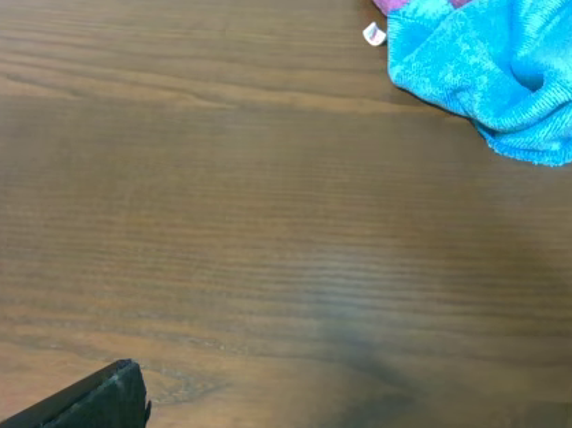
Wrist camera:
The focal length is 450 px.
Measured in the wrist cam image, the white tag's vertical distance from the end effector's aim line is 0.07 m up.
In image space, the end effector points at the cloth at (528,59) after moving up.
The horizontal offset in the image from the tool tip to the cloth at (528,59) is 0.10 m to the right.
